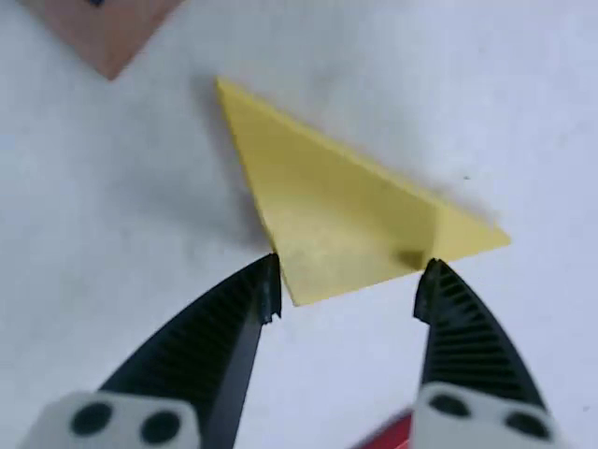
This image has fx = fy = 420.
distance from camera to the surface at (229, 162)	13.1 cm.
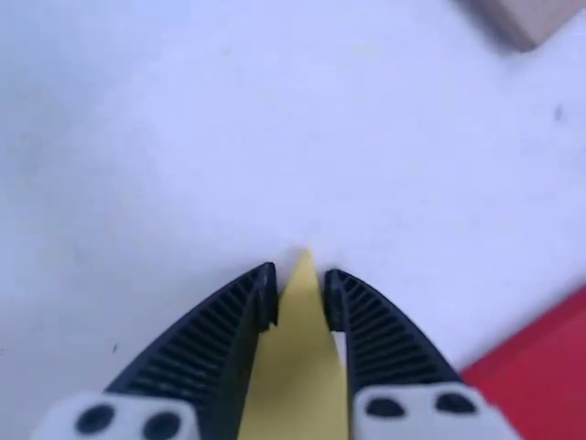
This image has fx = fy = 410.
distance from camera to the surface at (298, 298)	13.2 cm.
